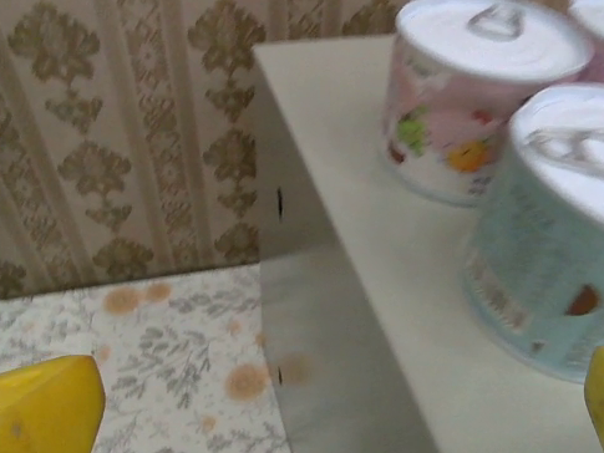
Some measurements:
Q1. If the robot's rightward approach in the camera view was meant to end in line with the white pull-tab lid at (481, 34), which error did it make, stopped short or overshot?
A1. Stopped short

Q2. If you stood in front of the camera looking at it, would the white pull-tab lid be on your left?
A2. Yes

